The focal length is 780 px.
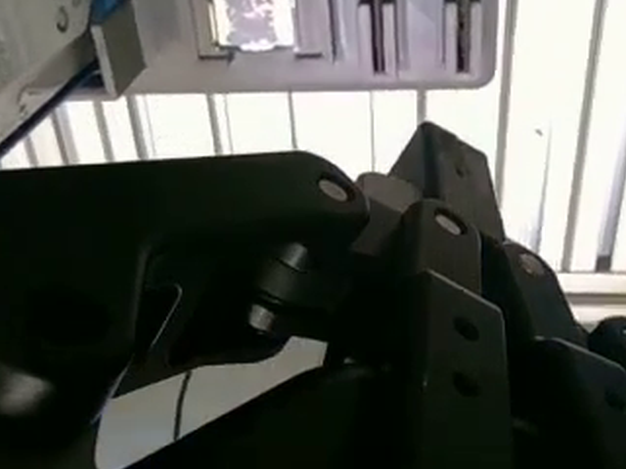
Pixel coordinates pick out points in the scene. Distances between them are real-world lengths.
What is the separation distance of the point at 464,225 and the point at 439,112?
0.256 m

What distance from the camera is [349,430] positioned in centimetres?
8.0

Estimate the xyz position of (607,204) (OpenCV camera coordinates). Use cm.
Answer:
(15.2, -1.5, 38.5)

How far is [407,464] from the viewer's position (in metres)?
0.069

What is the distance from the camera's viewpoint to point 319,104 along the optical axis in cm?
37.2

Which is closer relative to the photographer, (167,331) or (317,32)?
(167,331)

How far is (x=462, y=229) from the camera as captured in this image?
0.119 m

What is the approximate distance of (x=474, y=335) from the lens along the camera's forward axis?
0.091 meters

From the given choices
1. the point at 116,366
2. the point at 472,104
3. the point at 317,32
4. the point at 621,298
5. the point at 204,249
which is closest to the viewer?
the point at 116,366

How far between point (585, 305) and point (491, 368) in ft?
1.185

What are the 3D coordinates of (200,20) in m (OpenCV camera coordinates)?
(-0.048, -0.093, 0.339)

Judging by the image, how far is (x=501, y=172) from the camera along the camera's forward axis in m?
0.381

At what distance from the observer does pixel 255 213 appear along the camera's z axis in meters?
0.100

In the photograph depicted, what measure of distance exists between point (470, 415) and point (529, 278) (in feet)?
0.145

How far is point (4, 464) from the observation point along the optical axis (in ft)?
0.238

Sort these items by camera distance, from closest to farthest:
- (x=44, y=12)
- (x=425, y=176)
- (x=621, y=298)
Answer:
(x=425, y=176)
(x=44, y=12)
(x=621, y=298)

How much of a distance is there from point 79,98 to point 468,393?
0.945 ft

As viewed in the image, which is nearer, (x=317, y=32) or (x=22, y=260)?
(x=22, y=260)

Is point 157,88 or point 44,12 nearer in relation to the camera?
point 44,12

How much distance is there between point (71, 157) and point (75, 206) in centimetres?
33.7

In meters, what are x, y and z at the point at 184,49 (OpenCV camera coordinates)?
(-0.057, -0.084, 0.355)

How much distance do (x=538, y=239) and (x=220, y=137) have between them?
0.569 ft

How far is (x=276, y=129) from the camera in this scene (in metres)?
0.383
